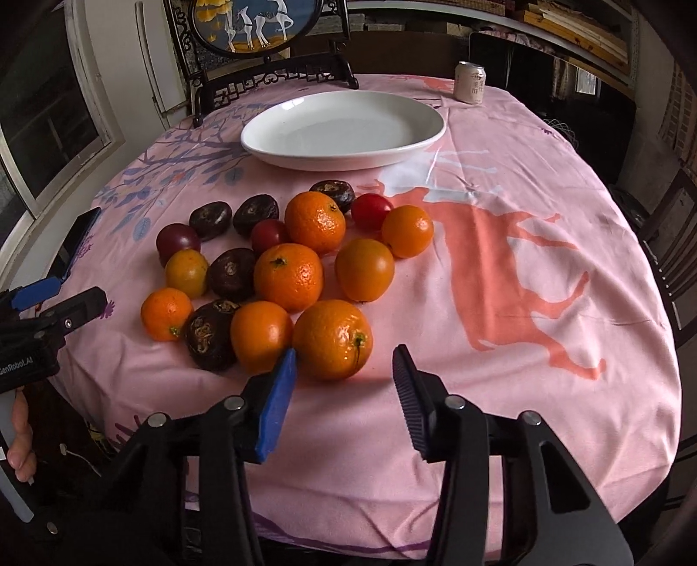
Operator: Find the depth of point (525, 237). I need it in inches. Return JSON.
Robot: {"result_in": 7.3}
Operator: Find the depth of point (381, 173). I need it in inches. Return JSON.
Robot: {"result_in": 10.0}
Operator: Find the depth of point (304, 242). I need it in inches. Return JSON.
Robot: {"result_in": 6.8}
Operator: Find the depth of point (180, 347). I need it in inches. Return JSON.
Robot: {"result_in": 6.0}
Operator: Find the depth of point (301, 109). I need it in inches. Return JSON.
Robot: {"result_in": 13.9}
Operator: Find the depth of point (239, 100). I need it in inches. Return JSON.
Robot: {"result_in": 20.6}
Operator: If you measured straight from point (180, 347) to point (239, 100) with a ruler, what would you get? I need it in inches. Return JSON.
Robot: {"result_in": 25.5}
Operator: What's the depth to point (328, 443)? I need it in inches. Return JSON.
Robot: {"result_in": 4.4}
